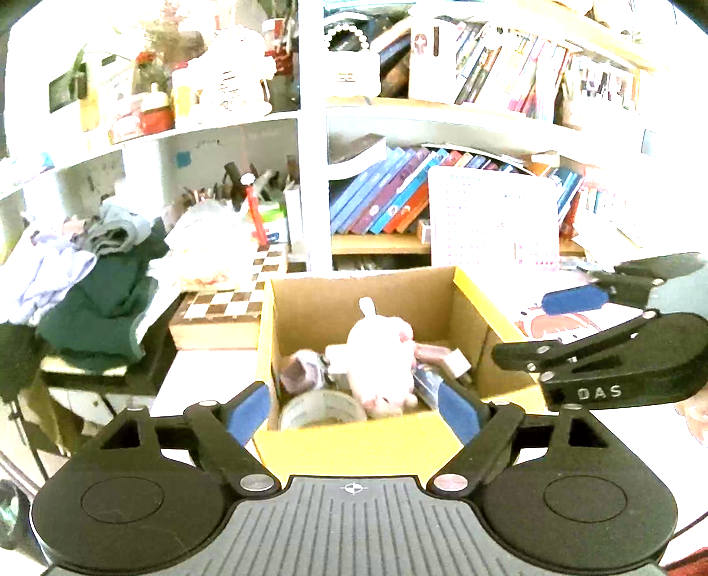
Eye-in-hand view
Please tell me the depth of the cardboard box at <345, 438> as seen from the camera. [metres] Roughly 0.209m from the viewpoint.
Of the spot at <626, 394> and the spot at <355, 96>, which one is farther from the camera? The spot at <355, 96>, I'd say.
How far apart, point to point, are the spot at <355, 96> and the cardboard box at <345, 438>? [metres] Around 0.536m, point to point.
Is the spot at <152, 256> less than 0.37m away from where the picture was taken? no
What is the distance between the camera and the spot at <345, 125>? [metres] 0.747m from the camera.
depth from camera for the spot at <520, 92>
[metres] It's 0.545m away.
